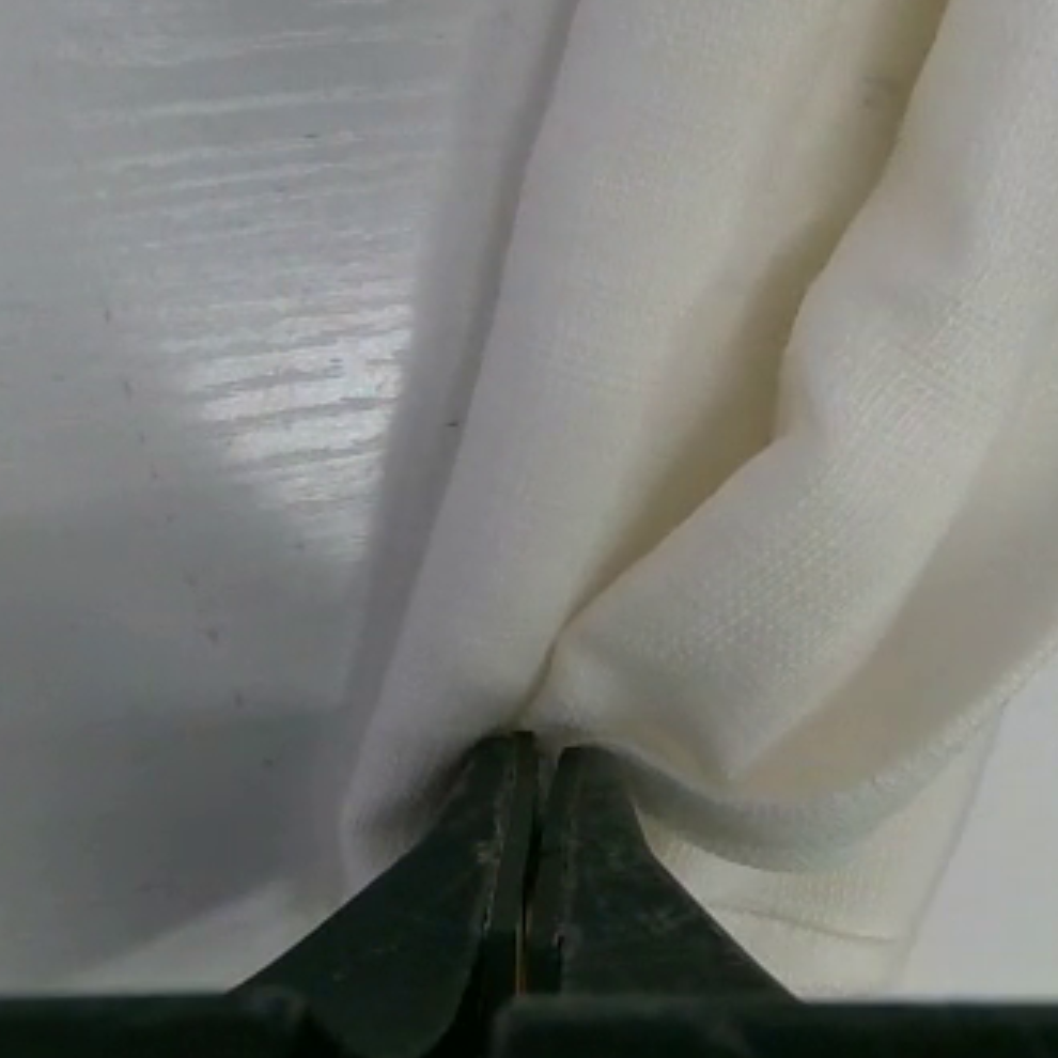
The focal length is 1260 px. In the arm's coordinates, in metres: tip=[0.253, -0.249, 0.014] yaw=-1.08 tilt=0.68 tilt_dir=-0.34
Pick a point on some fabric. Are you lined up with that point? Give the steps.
Fabric: at (915, 129)
Going straight down, the gripper lands at: (519, 738)
Error right in the picture ≈ 0.043 m
Error up in the picture ≈ 0.069 m
Picture right, in the arm's axes = (cos(yaw), sin(yaw)) = (cos(-1.08), sin(-1.08)) = (0.471, -0.882)
Picture up, in the arm's axes = (-sin(yaw), cos(yaw)) = (0.882, 0.471)
Move = error right × picture right + error up × picture up = 0.043 × (0.471, -0.882) + 0.069 × (0.882, 0.471) = (0.081, -0.005) m
Target = tip + move = (0.253, -0.249) + (0.081, -0.005) = (0.334, -0.254) m
Distance to move = √(0.081² + (-0.005)²) = 0.081 m
Lined up (within 0.02 m)? 0.081 ≥ 0.02, so no
